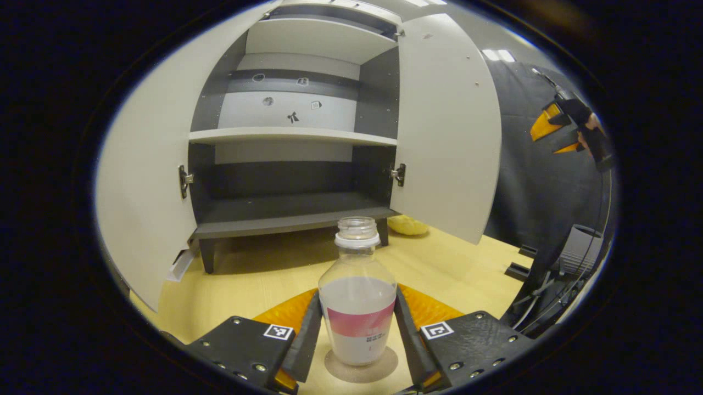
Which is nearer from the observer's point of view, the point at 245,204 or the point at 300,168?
the point at 245,204

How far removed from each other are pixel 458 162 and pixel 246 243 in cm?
60.1

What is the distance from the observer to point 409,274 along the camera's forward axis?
37.3 centimetres

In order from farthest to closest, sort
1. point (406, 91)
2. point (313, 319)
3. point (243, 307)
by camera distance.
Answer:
point (406, 91) > point (243, 307) > point (313, 319)

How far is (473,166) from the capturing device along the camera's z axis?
0.839 ft

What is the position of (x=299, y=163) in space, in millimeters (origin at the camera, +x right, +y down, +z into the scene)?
(-181, -145, 579)

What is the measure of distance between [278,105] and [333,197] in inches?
16.72

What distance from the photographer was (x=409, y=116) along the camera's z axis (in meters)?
0.377

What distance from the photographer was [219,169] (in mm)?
466

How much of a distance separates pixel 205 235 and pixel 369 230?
343mm

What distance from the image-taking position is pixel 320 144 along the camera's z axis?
589 millimetres

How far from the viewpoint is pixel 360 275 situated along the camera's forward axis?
0.105 metres

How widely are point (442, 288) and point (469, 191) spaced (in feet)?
0.812

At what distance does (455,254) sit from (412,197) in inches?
10.34

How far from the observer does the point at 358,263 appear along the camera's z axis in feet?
0.358

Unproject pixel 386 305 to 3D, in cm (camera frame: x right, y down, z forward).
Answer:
(2.4, 8.2, 9.9)

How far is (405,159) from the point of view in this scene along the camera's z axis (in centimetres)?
40.9

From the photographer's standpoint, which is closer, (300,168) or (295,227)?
(295,227)

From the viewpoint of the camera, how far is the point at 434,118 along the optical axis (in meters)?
0.315

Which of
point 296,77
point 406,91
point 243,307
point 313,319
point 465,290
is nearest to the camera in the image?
point 313,319

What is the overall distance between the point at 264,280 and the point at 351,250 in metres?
0.338

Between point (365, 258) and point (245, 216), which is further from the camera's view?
point (245, 216)

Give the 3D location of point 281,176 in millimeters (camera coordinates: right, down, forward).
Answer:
(-241, -92, 567)
